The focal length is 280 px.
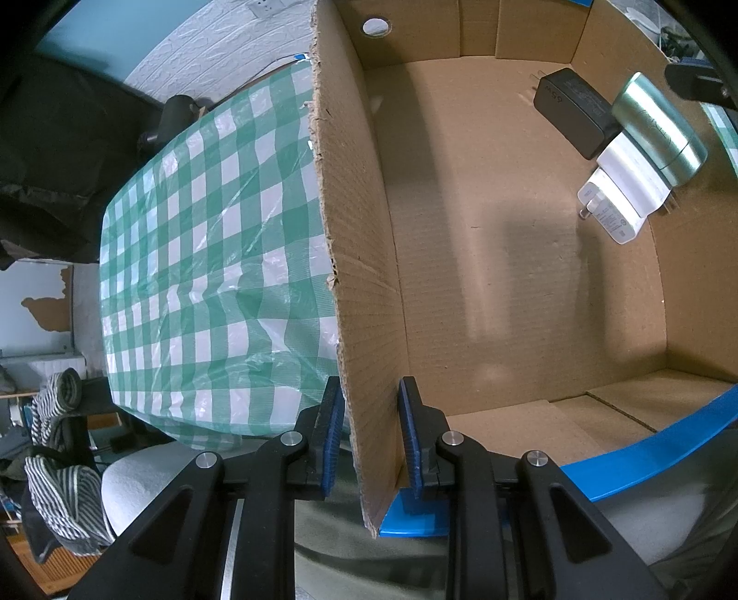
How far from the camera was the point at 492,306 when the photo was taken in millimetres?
171

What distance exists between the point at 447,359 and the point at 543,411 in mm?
75

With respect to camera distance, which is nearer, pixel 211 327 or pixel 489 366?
pixel 489 366

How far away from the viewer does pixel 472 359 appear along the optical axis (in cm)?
17.4

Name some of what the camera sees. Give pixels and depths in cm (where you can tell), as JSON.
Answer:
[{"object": "cylinder", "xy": [659, 126]}, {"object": "white charger", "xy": [620, 198]}, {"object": "black charger", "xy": [576, 110]}, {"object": "green checked tablecloth", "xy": [207, 254], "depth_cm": 29.1}]

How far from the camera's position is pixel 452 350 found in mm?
177

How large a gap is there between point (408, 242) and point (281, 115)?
22.0 cm

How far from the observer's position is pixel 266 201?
10.25 inches

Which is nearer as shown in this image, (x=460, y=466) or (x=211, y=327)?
(x=460, y=466)

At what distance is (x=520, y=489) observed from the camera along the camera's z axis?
62mm

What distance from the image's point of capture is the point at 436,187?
0.591ft

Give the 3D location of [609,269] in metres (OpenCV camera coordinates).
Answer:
(0.176, -0.030, 0.149)

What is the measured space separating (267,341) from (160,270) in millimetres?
235

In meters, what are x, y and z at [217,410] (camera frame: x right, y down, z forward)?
(-0.165, 0.108, 0.264)

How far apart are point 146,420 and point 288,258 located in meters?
0.357

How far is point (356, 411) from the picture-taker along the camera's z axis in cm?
7.8

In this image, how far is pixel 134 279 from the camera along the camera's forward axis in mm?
347

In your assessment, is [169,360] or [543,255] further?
[169,360]
